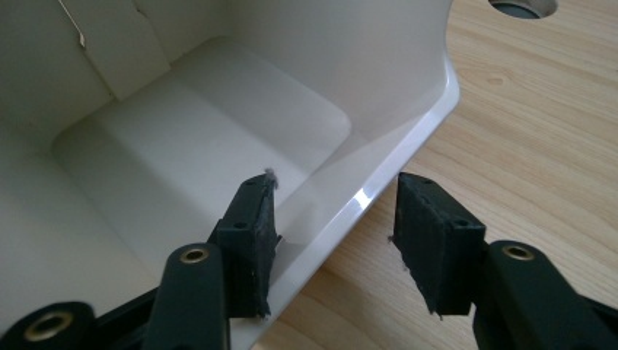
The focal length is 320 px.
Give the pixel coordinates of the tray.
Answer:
[203, 124]

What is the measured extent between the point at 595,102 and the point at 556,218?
9.0 cm

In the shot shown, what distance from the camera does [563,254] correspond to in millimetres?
144

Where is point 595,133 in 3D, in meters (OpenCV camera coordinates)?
(0.161, -0.023, 0.177)

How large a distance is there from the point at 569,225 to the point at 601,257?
0.056ft

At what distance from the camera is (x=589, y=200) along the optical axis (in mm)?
157

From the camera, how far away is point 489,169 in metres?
0.167

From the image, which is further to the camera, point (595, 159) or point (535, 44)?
point (535, 44)

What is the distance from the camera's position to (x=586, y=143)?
174 millimetres

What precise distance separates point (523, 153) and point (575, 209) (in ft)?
0.117

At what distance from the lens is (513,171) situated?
0.166 metres

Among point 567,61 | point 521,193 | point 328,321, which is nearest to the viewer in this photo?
point 328,321

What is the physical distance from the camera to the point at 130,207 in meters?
0.161

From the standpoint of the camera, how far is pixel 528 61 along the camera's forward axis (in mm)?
208

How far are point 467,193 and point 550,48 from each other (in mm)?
137

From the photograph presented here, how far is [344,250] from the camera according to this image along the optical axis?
0.148 meters

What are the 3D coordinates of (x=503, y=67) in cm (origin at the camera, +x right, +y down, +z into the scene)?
(12.8, -7.0, 20.6)

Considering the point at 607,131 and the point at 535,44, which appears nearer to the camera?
the point at 607,131
